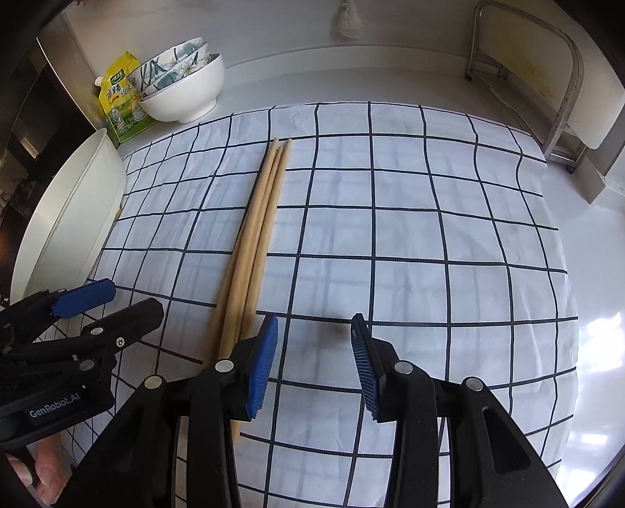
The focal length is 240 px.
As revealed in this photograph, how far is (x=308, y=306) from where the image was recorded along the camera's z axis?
14.0cm

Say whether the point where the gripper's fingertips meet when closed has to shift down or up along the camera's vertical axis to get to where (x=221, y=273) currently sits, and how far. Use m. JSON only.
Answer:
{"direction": "up", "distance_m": 0.032}

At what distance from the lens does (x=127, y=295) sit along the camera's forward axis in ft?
0.536

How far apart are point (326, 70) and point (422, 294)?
1.171 feet

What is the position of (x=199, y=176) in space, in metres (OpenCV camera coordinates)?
(-0.113, -0.088, 0.205)

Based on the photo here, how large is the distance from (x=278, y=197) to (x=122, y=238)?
18.1 centimetres

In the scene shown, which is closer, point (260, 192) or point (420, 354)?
point (420, 354)

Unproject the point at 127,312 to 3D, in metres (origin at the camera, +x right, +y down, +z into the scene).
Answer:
(-0.097, 0.024, 0.096)

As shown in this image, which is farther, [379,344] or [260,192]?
[260,192]

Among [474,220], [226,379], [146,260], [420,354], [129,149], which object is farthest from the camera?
[129,149]

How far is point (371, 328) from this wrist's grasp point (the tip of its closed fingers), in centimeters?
3.1

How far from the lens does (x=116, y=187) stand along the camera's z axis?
200mm

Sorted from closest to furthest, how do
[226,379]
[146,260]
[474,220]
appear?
[226,379] → [474,220] → [146,260]

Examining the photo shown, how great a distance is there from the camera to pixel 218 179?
7.80 inches

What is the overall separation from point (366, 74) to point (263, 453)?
430 mm

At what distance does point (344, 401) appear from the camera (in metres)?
0.115

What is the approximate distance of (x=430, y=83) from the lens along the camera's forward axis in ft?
0.783

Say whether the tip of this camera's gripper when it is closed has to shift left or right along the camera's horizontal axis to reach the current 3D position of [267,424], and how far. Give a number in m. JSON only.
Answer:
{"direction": "left", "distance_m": 0.028}

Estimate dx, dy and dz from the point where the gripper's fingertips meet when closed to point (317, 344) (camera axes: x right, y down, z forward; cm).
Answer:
(0.1, 0.7, 0.1)

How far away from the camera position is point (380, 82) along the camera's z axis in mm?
247

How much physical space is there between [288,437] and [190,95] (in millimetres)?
360

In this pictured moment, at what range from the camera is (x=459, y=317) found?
121 mm

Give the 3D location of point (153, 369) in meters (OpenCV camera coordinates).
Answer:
(-0.117, 0.075, 0.136)

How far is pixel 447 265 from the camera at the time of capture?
0.134m

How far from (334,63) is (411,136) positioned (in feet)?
0.768

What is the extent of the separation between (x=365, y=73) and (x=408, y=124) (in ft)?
0.624

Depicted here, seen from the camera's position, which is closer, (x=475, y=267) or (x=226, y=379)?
(x=226, y=379)
